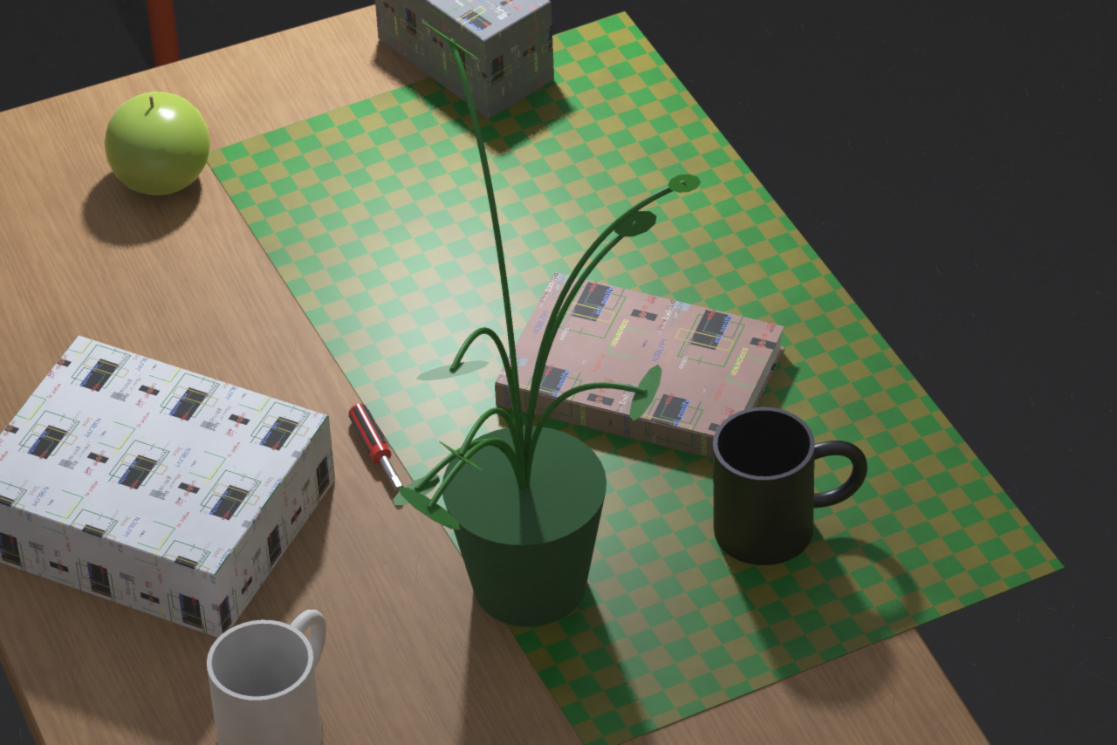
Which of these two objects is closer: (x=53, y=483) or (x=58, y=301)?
(x=53, y=483)

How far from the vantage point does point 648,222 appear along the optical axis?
2594mm

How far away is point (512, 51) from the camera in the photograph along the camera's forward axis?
301.5 centimetres

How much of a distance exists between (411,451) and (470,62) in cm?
35.9

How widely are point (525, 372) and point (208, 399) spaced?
0.735ft

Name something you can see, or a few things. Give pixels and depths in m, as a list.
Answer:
- book (632, 341): 2.836 m
- screwdriver (373, 441): 2.786 m

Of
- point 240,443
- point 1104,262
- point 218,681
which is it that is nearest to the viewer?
point 218,681

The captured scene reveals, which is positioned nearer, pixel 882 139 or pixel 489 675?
pixel 489 675

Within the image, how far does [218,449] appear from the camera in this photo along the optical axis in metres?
2.717

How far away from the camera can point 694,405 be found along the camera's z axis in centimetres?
279.0

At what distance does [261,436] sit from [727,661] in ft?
1.139

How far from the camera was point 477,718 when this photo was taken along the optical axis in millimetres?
2627

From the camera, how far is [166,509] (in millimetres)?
2680

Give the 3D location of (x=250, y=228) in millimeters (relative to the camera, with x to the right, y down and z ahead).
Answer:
(-223, -104, 2962)

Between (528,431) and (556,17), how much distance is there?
196.0 cm

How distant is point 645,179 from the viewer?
2987 mm

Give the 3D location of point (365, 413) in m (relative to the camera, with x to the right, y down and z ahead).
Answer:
(-0.133, 0.028, 2.807)

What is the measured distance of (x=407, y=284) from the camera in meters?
2.915
